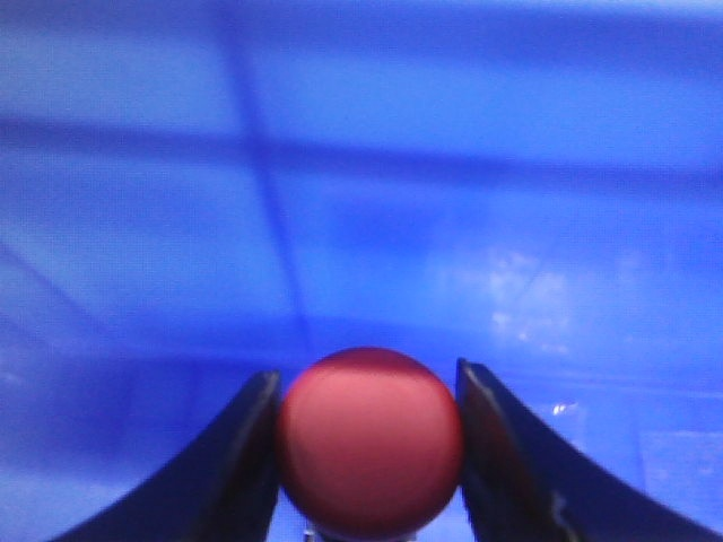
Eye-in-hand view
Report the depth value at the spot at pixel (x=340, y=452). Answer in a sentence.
The distance from the camera to the spot at pixel (x=340, y=452) is 105 mm.
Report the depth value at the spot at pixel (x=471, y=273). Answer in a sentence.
The distance from the camera to the spot at pixel (x=471, y=273) is 131 mm.
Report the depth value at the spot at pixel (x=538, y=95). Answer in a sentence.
The distance from the camera to the spot at pixel (x=538, y=95) is 79 mm.
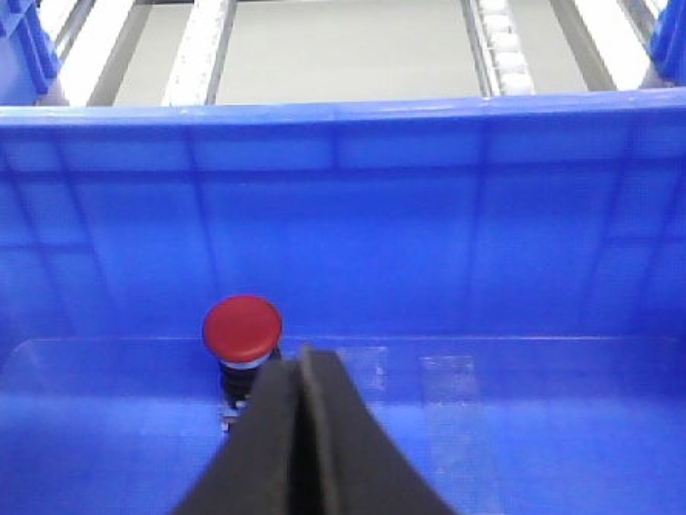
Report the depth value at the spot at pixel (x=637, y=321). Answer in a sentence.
The distance from the camera to the spot at pixel (x=637, y=321) is 447 mm.
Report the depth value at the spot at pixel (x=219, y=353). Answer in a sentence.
The distance from the camera to the spot at pixel (x=219, y=353) is 361 mm.
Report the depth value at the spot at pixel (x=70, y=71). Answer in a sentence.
The distance from the camera to the spot at pixel (x=70, y=71) is 679 mm.
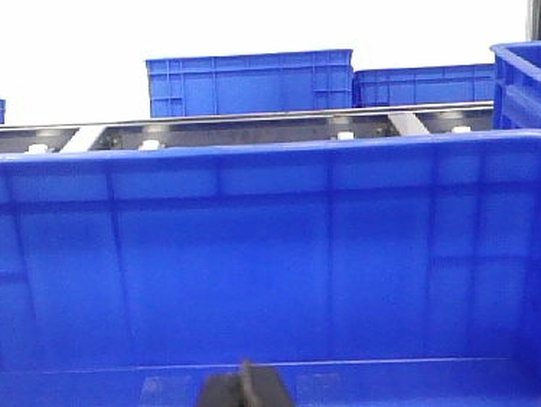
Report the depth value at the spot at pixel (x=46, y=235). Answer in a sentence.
The distance from the camera to the spot at pixel (x=46, y=235) is 460 mm.
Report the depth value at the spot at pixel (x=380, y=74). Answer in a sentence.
The distance from the camera to the spot at pixel (x=380, y=74) is 1909 mm.
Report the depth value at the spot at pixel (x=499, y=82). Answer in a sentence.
The distance from the camera to the spot at pixel (x=499, y=82) is 732 mm.
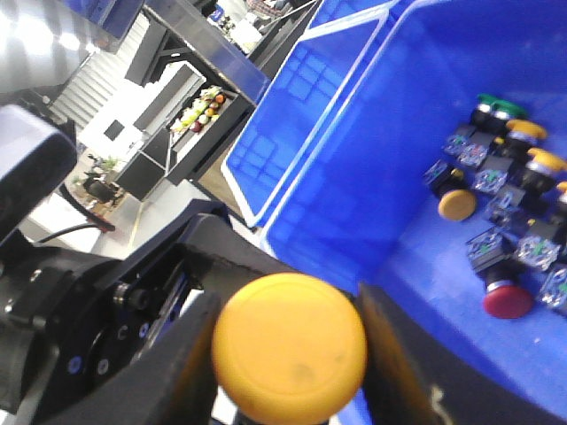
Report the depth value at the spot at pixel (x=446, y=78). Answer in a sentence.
The distance from the camera to the spot at pixel (x=446, y=78) is 510 mm.
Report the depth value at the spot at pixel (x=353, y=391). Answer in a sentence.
The distance from the camera to the spot at pixel (x=353, y=391) is 105 mm.
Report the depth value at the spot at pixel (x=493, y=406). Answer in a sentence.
The distance from the camera to the spot at pixel (x=493, y=406) is 64 mm.
